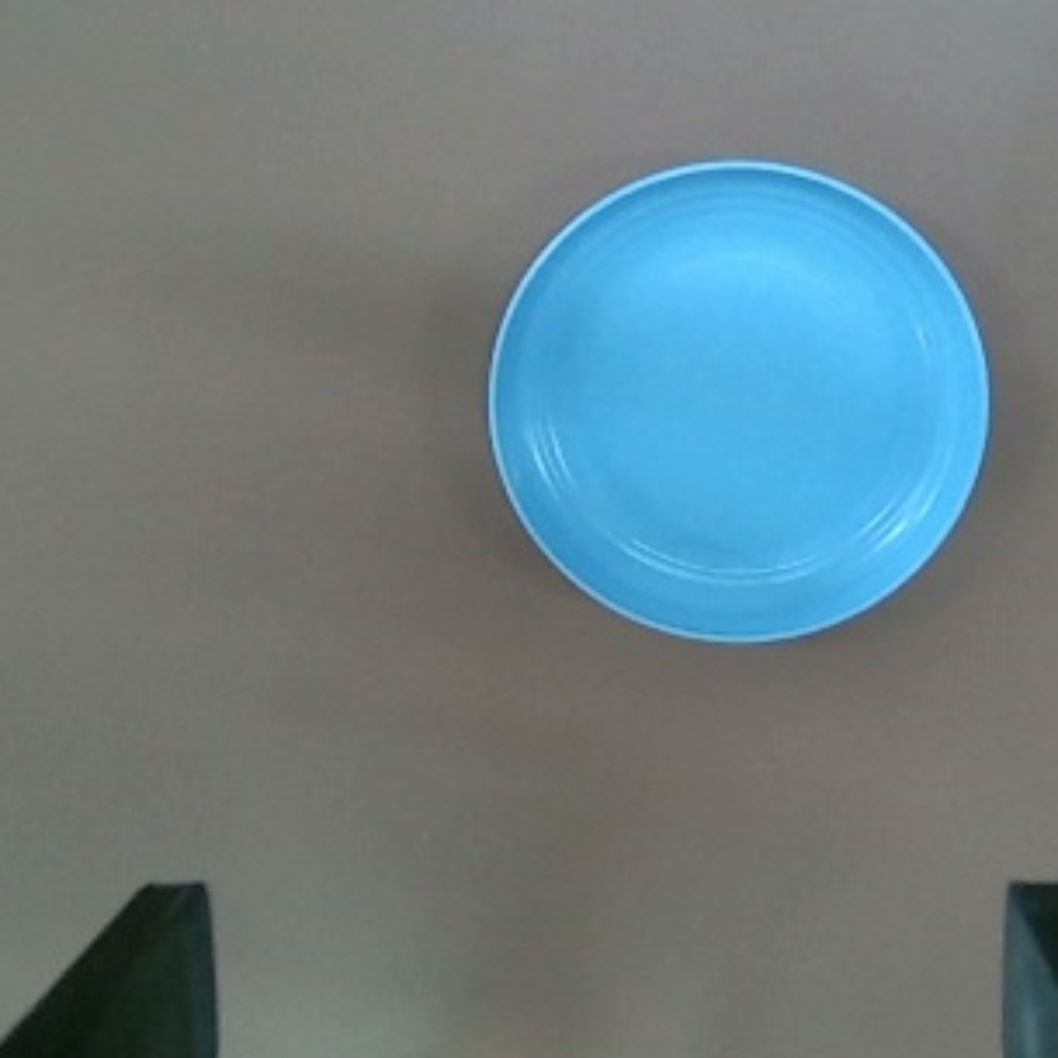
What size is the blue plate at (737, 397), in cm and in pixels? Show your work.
True size ≈ 19.6 cm
Opposite edges: (490, 402), (986, 402)
Size in pixels = 986 - 490 = 496 px
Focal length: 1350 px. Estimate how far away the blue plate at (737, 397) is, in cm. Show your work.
Depth = focal length * true size / size in pixels = 1350 * 19.6 / 496 = 53.3 cm
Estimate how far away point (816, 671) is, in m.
0.588
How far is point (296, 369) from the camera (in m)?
0.558
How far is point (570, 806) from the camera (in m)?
0.609
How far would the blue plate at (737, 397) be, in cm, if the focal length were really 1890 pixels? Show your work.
Depth = focal length * true size / size in pixels = 1890 * 19.6 / 496 = 74.7 cm
